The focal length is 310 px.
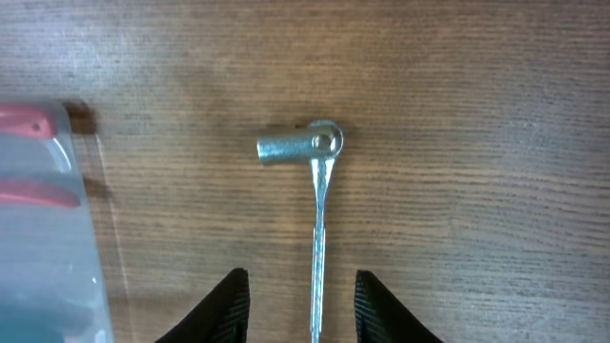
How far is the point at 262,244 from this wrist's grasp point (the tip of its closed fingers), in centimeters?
5.9

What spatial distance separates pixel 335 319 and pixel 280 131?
98 millimetres

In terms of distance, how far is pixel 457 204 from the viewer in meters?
0.14

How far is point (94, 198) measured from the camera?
0.498ft

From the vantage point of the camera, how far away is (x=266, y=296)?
0.513 ft

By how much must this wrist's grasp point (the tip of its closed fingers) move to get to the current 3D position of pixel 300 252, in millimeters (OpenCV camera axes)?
(0, 5, 55)

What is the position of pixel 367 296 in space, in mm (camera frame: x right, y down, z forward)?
(16, 31, 76)

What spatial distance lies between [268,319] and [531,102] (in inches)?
6.23

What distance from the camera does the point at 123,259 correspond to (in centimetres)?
15.8

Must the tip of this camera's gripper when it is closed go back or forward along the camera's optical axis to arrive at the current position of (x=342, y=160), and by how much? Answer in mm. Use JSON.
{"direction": "forward", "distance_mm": 44}

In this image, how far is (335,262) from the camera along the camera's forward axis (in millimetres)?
150

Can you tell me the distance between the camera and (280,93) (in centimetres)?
13.5

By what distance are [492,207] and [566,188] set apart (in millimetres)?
32

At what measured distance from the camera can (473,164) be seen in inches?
5.33

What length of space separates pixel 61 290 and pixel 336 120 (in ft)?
0.56

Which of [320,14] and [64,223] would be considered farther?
[64,223]

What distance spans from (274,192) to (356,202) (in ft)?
0.13

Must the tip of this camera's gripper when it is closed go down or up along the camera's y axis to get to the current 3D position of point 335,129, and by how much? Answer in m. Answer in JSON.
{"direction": "up", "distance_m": 0.052}

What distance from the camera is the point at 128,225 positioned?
0.15 m

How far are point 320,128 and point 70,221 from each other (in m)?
0.14

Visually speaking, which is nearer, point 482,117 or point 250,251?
point 482,117

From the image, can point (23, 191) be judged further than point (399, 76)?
Yes

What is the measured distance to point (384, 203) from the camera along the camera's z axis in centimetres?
14.2

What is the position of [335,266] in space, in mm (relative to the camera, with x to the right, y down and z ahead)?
(16, 47, 150)

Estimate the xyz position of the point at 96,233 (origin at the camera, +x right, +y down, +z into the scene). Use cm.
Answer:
(-10.4, 3.2, 15.6)
